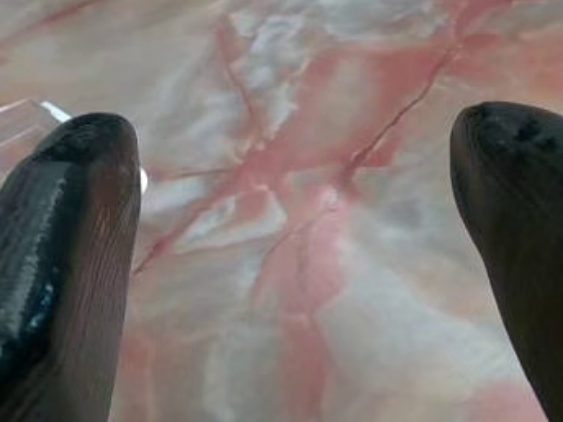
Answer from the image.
Please tell me the depth of the spot at (63, 10) as seen from the camera. In cm, please. 43.1 centimetres
Checking: how far is the spot at (84, 67) from the spot at (63, 10), in cm? 10.4 centimetres
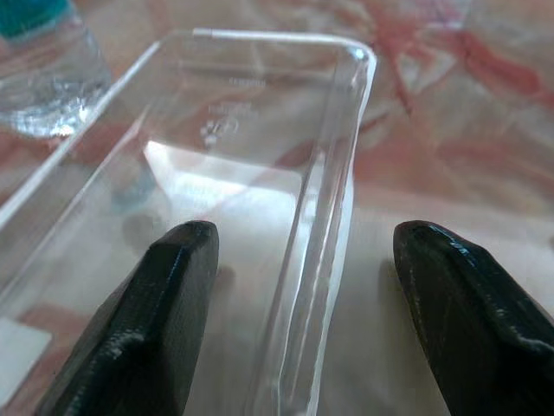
Please tell me the depth of the spot at (200, 55) as seen from the camera. In cm, please. 19.3 centimetres
Checking: how far is the spot at (477, 177) from the spot at (200, 55), in cm? 15.2 centimetres
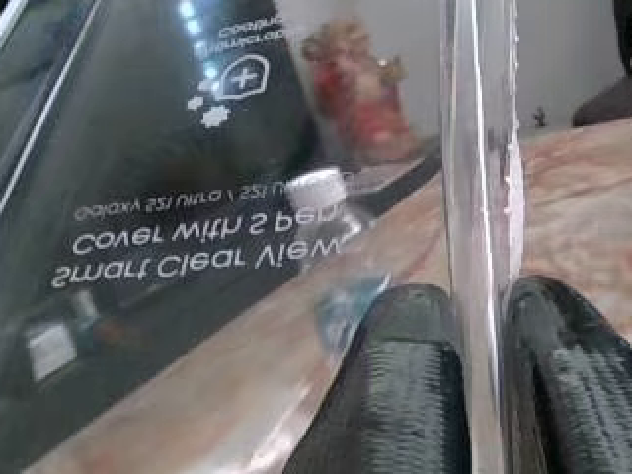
Please tell me the depth of the spot at (484, 275) as seen from the camera. In cm, please. 9.4 centimetres
Checking: how far is the spot at (484, 275) from the spot at (354, 397), in cm? 3.4 centimetres
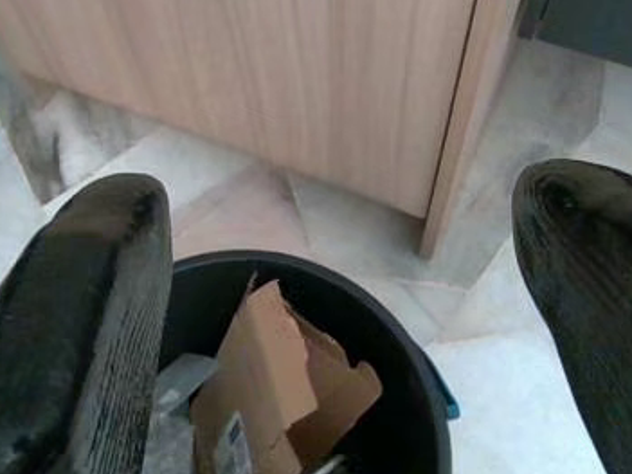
Please tell me the depth of the spot at (487, 343) as seen from the camera. In cm, please. 75.9 centimetres
Checking: how far is the spot at (276, 303) from the spot at (72, 24), in cm? 40.0 centimetres
